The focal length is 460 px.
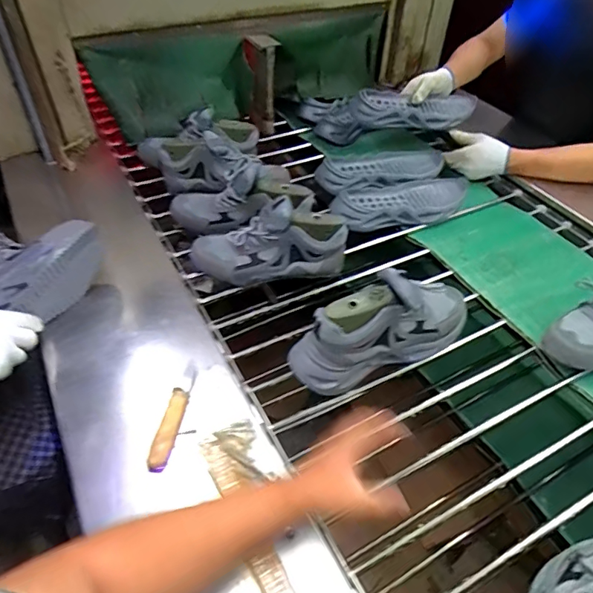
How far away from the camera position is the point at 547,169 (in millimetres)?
1138

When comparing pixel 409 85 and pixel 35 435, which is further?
pixel 409 85

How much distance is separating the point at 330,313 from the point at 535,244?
0.609 meters

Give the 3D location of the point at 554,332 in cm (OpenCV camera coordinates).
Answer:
(42.7, 6.0, 76.9)

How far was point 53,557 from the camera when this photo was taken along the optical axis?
0.380 m

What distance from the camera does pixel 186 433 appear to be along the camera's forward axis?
629 mm

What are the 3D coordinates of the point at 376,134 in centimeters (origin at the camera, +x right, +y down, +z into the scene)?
(22.9, -46.3, 132.9)

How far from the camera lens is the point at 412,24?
1.456 metres

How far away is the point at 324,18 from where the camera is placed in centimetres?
133.5

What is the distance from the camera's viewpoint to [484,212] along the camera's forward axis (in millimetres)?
1092

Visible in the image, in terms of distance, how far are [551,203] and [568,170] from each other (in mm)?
93

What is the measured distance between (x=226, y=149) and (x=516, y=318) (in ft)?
2.252

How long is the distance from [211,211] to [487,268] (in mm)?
576

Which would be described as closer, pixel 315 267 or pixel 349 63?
pixel 315 267

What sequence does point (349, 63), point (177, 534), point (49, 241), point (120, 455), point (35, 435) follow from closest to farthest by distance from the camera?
point (177, 534)
point (120, 455)
point (49, 241)
point (35, 435)
point (349, 63)

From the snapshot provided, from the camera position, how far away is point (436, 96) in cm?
130.6

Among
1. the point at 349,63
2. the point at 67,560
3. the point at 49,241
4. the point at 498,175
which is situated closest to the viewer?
the point at 67,560

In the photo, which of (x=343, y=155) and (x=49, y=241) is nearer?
(x=49, y=241)

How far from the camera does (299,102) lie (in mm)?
1468

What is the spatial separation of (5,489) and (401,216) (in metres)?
0.907

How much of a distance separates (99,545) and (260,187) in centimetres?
67.7

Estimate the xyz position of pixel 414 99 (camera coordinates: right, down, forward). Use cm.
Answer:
(31.1, -52.1, 122.8)

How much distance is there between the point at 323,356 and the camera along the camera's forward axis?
2.281 feet
